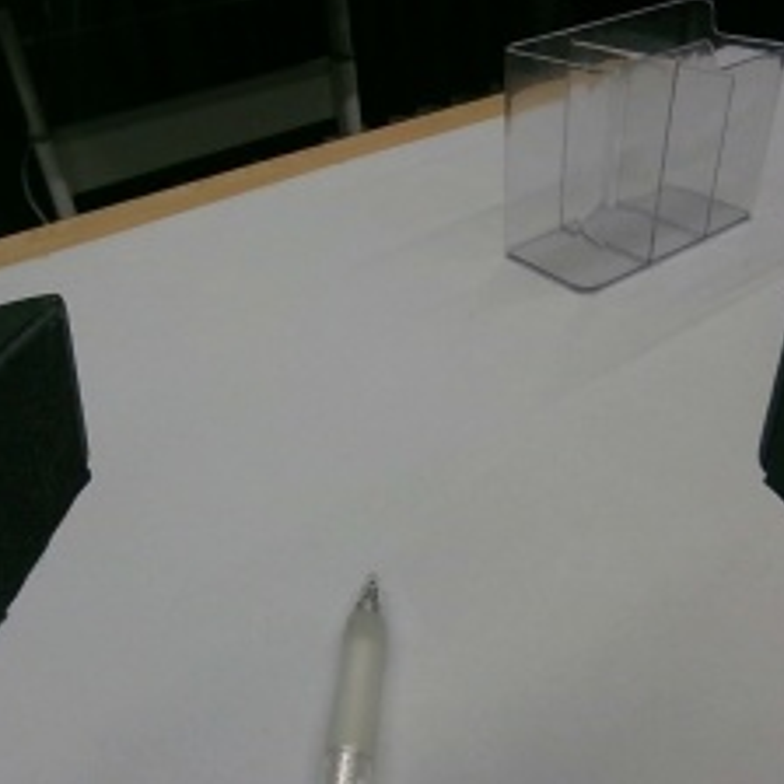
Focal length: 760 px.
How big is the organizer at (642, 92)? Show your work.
True span ~ 12.8 cm
Edge pixels: (645, 8), (645, 264)
Apparent span = 264 - 8 = 256 px
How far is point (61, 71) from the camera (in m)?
2.138
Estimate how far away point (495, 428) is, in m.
0.283
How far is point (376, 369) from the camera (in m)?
0.324
